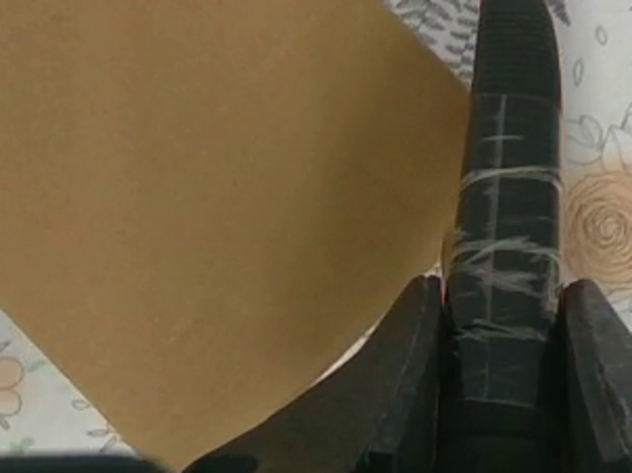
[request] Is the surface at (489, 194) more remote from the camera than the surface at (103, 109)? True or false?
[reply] false
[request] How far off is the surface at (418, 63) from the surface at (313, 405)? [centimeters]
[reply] 13.6 cm
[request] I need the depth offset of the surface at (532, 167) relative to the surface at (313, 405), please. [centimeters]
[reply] 4.9 cm
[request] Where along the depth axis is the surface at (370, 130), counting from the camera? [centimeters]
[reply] 21.6 cm
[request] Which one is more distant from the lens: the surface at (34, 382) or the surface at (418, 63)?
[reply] the surface at (34, 382)
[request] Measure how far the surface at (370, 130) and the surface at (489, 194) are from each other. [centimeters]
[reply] 7.9 cm
